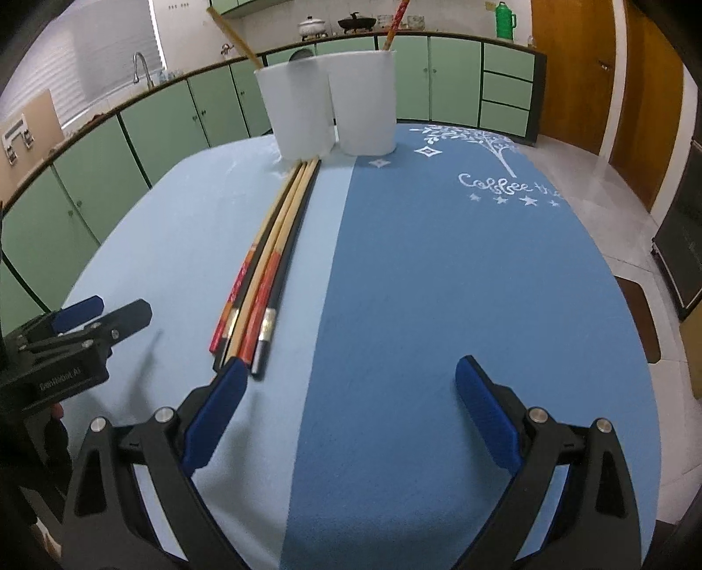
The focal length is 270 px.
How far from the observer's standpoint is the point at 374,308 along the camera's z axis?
14.9cm

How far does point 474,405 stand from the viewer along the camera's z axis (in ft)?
0.30

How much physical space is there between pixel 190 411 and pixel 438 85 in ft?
6.86

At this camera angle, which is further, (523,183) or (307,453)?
(523,183)

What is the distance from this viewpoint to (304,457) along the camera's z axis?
101 mm

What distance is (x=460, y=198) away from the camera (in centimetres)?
20.8

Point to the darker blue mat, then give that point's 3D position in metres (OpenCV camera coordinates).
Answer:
(439,285), at (0.052, -0.001, 0.154)

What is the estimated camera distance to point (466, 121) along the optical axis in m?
1.57

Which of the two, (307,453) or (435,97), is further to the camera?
(435,97)

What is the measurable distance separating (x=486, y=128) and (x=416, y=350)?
2083 mm

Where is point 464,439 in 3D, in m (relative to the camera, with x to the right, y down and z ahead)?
(0.050, 0.068, 0.098)

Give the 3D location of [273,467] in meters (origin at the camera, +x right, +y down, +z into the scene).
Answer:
(-0.036, 0.082, 0.098)

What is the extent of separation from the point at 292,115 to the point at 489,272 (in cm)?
25.0

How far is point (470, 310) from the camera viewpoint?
141 mm

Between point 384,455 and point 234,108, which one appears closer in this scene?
point 384,455

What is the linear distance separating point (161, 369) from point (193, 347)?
29mm

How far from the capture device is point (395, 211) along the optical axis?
203mm

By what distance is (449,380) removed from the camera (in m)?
0.12
